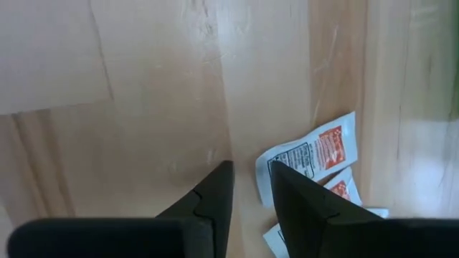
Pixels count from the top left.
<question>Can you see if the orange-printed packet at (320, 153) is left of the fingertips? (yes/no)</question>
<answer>no</answer>
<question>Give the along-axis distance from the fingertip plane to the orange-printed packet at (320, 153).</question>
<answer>15 mm more.</answer>
